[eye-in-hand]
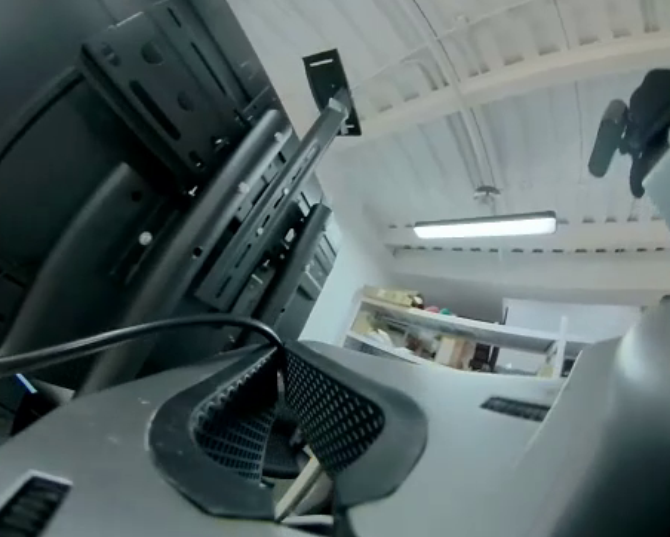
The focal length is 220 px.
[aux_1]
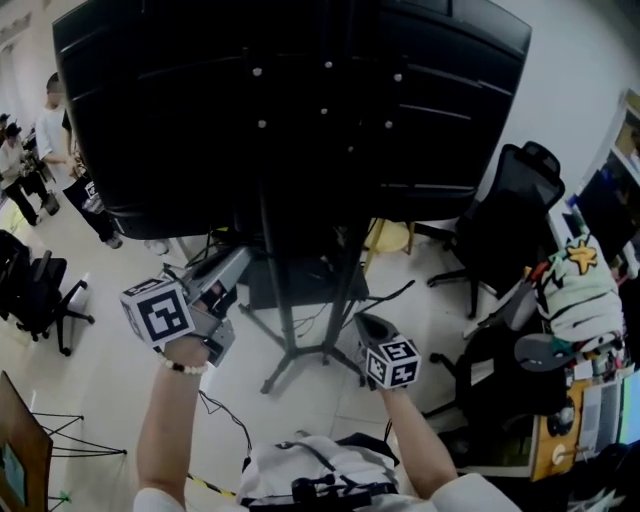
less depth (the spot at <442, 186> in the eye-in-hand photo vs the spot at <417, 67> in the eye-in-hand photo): spot at <417, 67> in the eye-in-hand photo
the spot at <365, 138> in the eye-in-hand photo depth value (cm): 179
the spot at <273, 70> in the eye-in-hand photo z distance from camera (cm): 146
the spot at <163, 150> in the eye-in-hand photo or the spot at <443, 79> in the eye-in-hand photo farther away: spot at <443, 79> in the eye-in-hand photo
